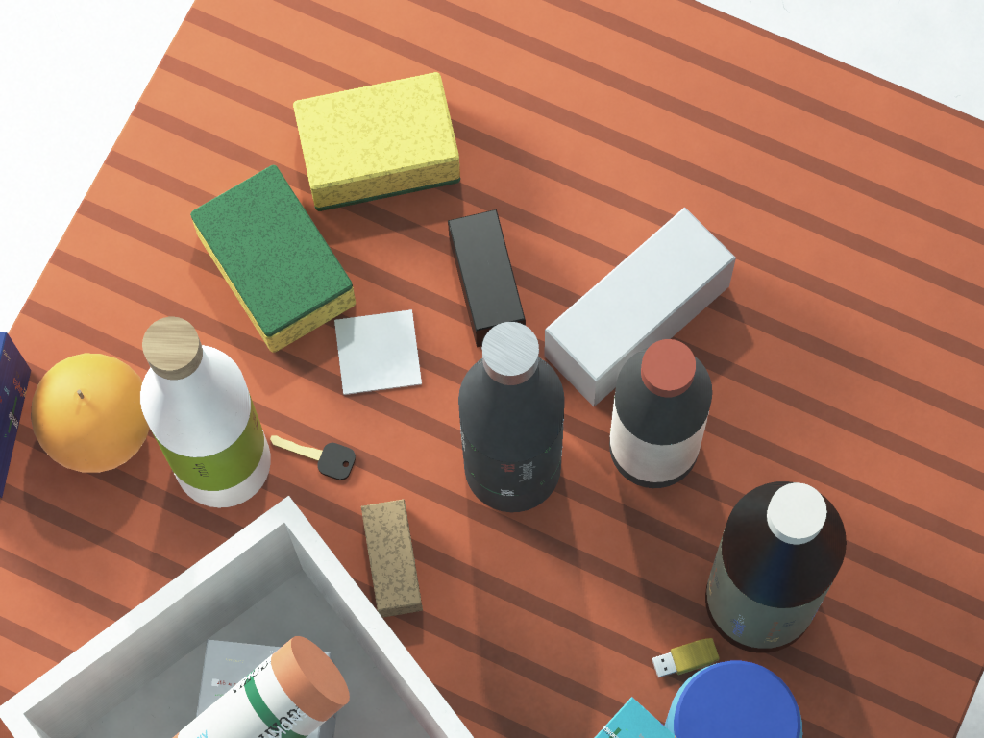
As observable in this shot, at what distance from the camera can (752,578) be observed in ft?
4.334

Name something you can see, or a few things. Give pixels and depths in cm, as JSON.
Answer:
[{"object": "key", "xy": [324, 457], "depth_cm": 150.4}, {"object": "sponge", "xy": [274, 258], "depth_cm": 150.8}]

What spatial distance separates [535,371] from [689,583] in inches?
9.42

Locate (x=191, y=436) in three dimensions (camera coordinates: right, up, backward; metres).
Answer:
(-0.168, -0.038, -1.360)

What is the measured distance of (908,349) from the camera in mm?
1524

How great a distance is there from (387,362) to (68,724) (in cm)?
29.7

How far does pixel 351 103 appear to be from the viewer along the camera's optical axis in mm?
1536

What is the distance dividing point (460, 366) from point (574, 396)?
0.241ft

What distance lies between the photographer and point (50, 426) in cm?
145.5

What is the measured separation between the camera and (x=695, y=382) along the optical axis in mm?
1375

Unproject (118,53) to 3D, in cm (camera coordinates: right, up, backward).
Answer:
(-36.0, 30.4, -234.6)

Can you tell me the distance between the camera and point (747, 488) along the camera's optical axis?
149.8cm

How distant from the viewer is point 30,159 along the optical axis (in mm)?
2314

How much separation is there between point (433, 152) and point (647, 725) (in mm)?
444

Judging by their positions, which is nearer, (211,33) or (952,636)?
(952,636)

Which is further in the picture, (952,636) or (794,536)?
(952,636)

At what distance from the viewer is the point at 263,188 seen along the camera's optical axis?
1.522 meters
